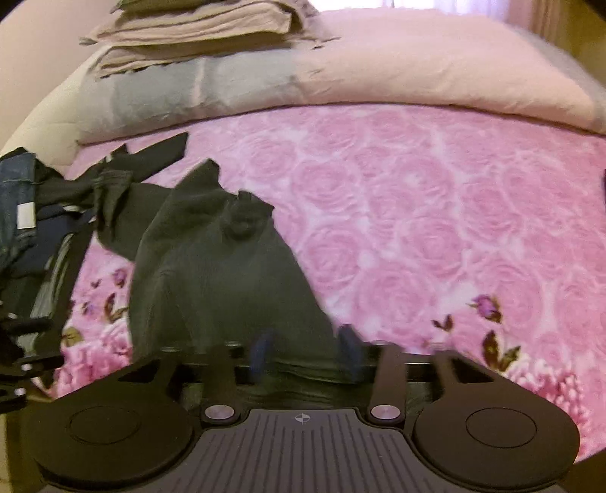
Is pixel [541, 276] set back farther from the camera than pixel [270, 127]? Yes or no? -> No
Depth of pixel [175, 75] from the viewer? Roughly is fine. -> 23 inches
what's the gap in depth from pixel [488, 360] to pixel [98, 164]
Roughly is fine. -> 13 inches
